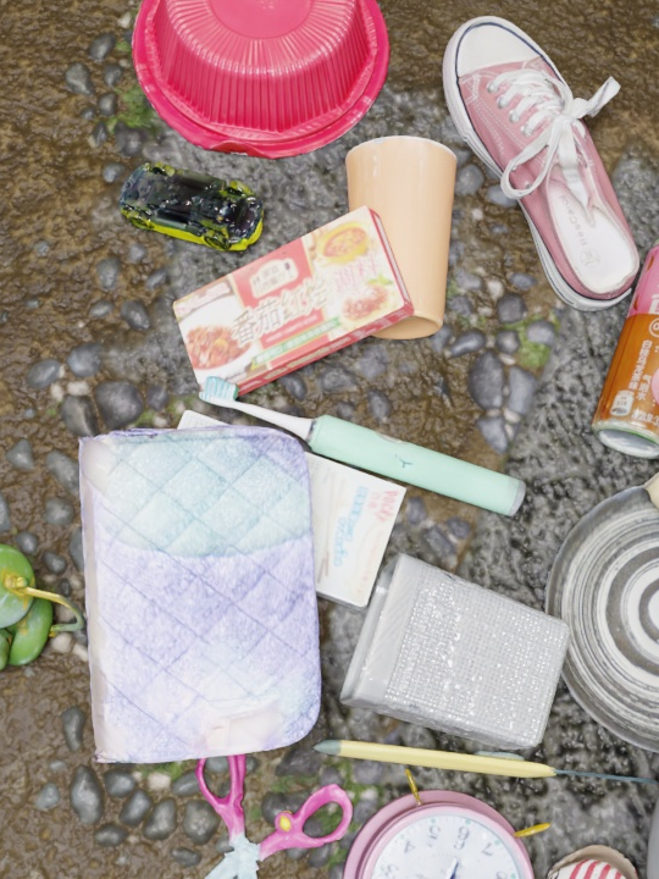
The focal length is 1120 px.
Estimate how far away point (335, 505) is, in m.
0.719
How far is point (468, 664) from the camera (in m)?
0.639
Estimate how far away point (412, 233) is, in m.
0.733
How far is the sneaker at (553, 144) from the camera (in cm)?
79.2
